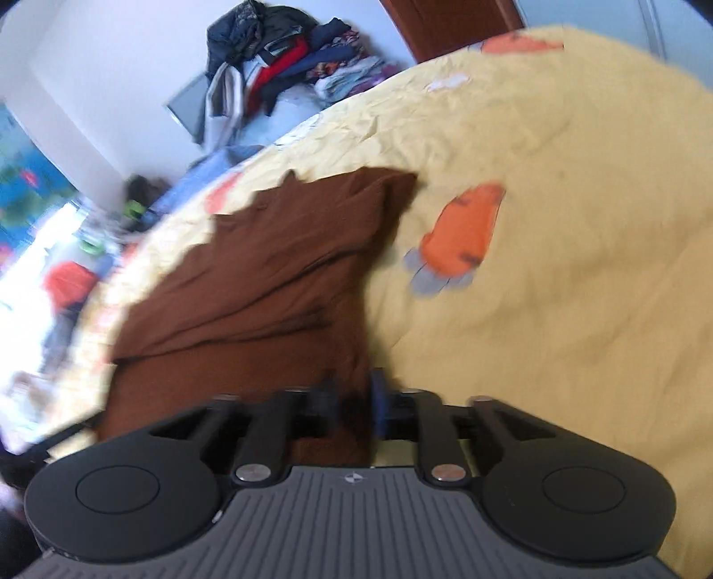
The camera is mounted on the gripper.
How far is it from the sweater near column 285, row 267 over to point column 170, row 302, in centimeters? 21.0 centimeters
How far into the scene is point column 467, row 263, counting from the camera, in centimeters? 17.1 centimeters
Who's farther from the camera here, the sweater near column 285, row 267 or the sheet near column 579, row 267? the sweater
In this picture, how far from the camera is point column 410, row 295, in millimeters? 181 millimeters
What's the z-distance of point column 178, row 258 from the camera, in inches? 18.8 inches
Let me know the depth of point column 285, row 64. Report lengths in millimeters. 1401 millimeters
